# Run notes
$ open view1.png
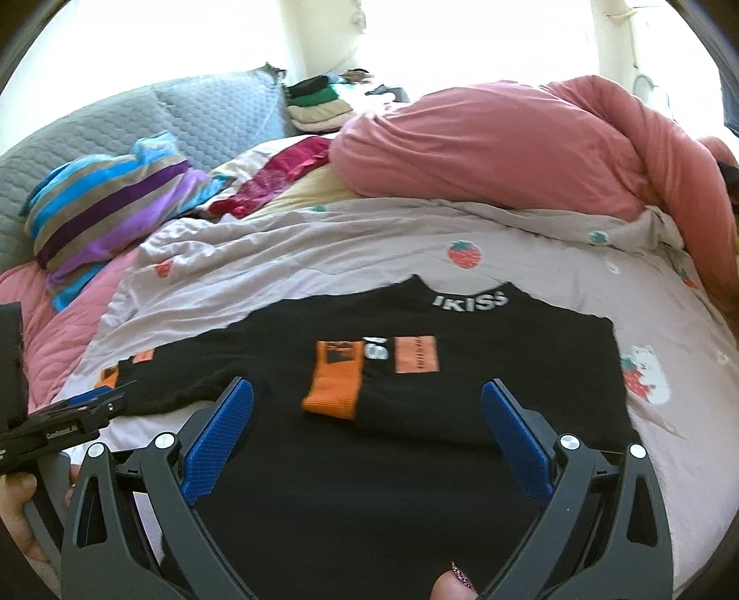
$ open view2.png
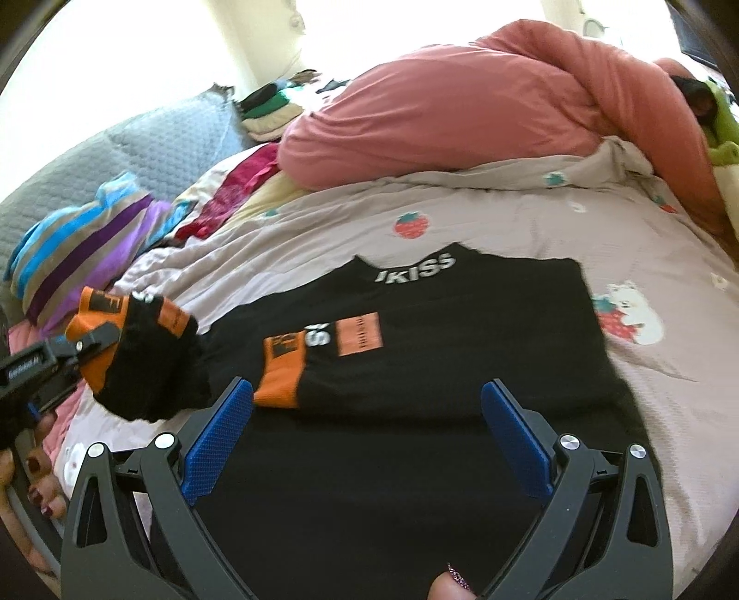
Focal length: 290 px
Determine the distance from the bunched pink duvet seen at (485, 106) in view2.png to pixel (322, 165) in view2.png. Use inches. 13.7 in
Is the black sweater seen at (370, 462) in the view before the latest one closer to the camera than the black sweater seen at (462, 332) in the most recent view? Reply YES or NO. YES
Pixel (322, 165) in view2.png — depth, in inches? 21.5 in
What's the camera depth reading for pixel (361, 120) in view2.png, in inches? 17.8 in
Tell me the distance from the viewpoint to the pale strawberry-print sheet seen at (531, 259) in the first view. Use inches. 15.4 in
